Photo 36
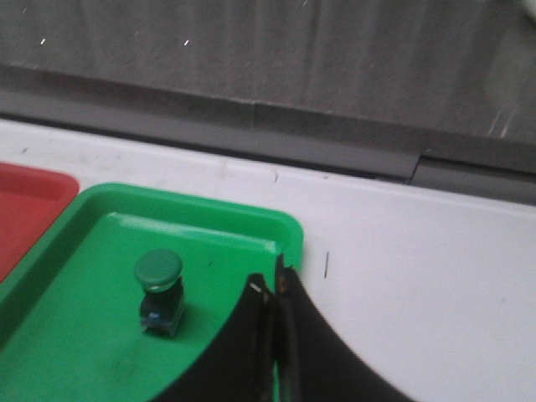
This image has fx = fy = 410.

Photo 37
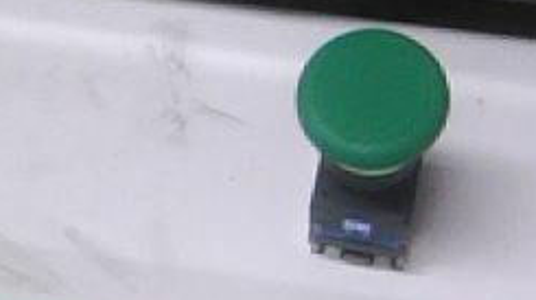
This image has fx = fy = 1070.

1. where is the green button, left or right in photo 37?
right
